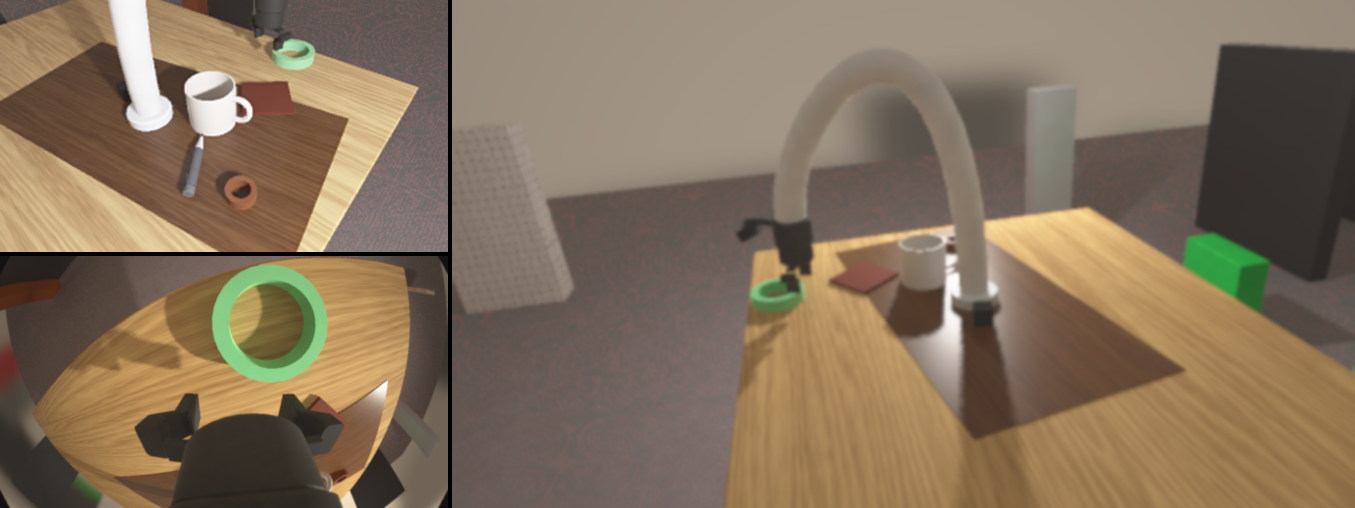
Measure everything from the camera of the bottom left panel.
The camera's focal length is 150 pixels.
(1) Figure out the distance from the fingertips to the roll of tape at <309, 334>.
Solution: Distance is 9.2 cm.
